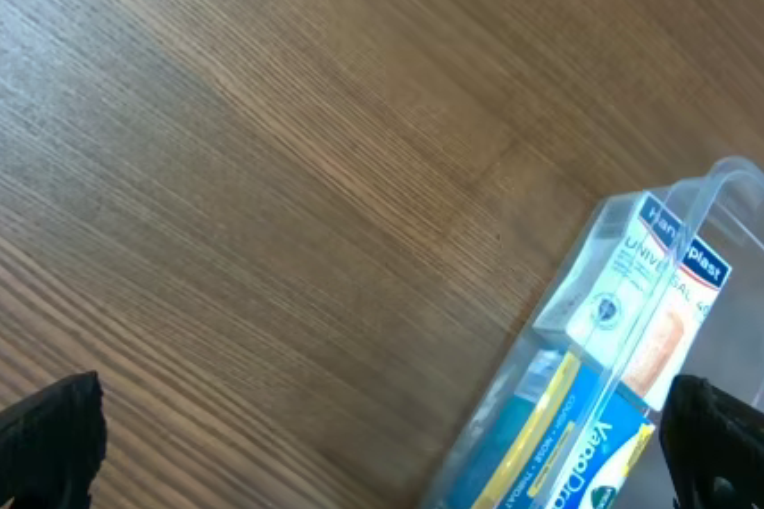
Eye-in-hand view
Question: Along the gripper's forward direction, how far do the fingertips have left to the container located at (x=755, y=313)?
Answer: 28 cm.

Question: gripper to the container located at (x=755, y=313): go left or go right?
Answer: For the container located at (x=755, y=313), it's right.

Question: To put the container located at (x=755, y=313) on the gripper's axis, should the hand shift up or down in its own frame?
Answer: Move down.

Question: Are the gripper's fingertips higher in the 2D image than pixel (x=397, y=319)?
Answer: No.

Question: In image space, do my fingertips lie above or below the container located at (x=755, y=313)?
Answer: In the photo, the fingertips are below the container located at (x=755, y=313).

